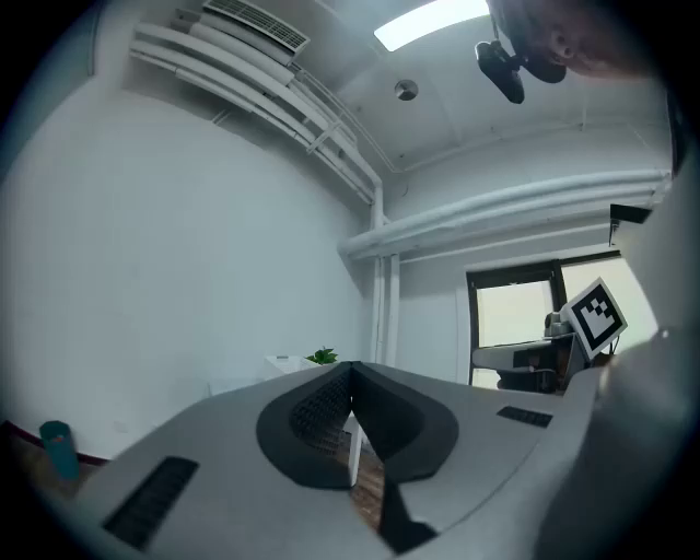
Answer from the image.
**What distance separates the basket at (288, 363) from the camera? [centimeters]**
99.6 centimeters.

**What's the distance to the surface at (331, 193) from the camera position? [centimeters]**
185.7 centimeters.

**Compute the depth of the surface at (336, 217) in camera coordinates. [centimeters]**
186.9 centimeters.

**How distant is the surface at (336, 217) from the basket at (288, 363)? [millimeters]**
1592 millimeters.

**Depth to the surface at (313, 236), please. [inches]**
61.9 inches.

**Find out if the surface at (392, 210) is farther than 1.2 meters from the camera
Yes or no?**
Yes.

